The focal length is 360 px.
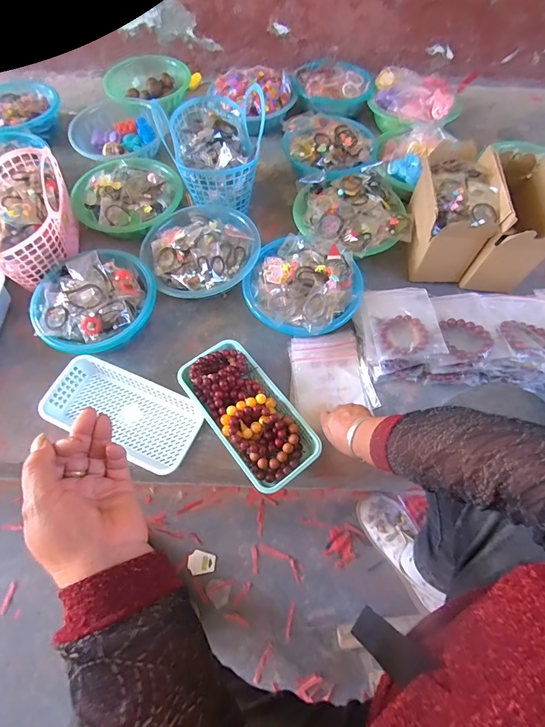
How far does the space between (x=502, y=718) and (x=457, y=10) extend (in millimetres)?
1471

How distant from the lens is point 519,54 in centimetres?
108.7

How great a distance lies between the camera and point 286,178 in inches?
37.79

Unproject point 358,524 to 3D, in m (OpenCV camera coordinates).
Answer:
(0.178, 0.333, 0.752)

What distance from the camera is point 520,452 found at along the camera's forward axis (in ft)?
0.995

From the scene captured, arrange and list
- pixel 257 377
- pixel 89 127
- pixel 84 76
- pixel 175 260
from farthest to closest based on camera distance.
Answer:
pixel 84 76, pixel 89 127, pixel 175 260, pixel 257 377

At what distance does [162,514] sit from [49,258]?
0.550 metres

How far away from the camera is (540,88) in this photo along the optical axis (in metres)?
1.118

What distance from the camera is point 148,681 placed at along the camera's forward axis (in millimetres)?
221

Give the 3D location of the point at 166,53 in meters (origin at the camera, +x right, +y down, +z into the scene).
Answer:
(-0.318, -0.930, 1.091)

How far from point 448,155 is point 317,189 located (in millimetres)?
273

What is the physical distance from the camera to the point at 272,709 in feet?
1.076

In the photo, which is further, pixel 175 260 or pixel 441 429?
pixel 175 260

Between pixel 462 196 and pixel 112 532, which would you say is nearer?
pixel 112 532

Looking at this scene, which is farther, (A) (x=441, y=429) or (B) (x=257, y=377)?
(B) (x=257, y=377)

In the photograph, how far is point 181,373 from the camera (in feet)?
2.075

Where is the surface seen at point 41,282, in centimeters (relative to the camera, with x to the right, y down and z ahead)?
(-43.5, -15.3, 68.6)

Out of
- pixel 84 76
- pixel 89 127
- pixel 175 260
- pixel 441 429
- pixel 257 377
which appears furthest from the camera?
pixel 84 76

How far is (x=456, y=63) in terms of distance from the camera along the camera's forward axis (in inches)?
43.56

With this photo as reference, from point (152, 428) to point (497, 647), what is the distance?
55.1 cm

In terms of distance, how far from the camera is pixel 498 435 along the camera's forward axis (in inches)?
13.15

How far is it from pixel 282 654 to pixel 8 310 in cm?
84.6

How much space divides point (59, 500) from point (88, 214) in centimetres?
74.8
